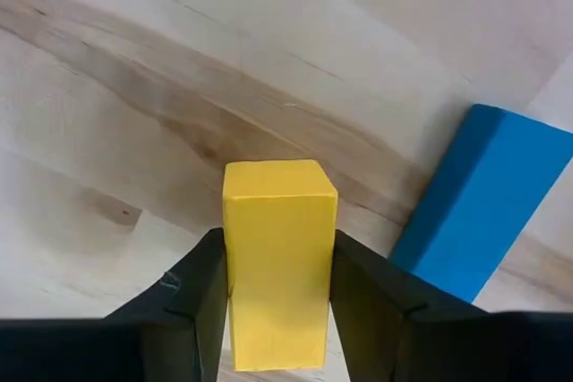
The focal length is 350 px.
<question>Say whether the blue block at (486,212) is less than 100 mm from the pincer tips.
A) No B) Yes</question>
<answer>B</answer>
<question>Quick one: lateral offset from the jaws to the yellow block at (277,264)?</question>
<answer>3 mm left</answer>
